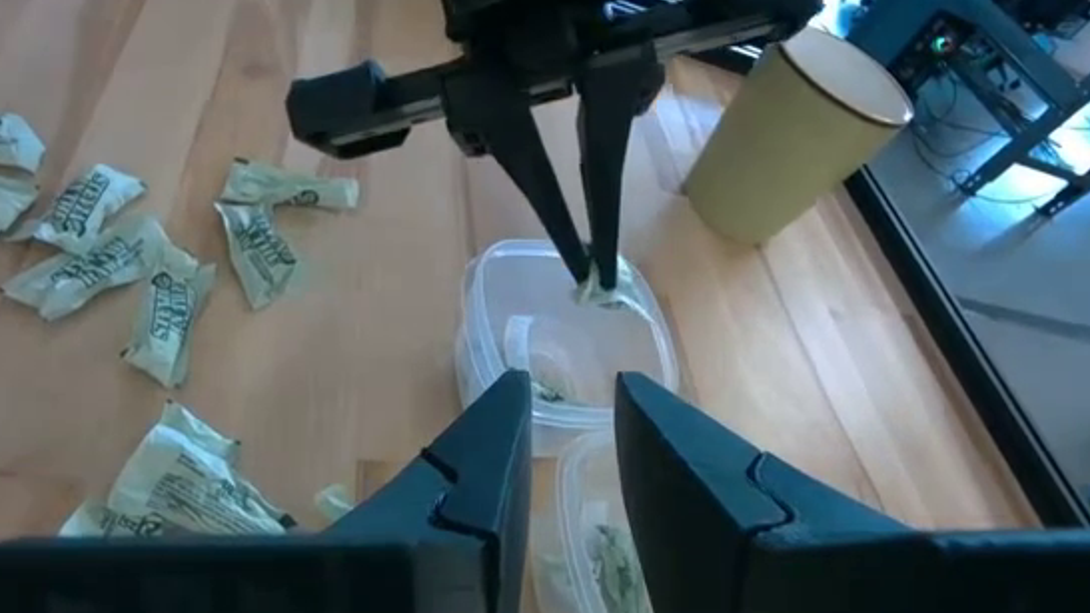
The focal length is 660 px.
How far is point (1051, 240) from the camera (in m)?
2.824
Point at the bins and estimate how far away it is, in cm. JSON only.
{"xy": [789, 130], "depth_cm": 38.0}
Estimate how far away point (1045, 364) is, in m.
2.189
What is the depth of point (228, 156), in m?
0.320
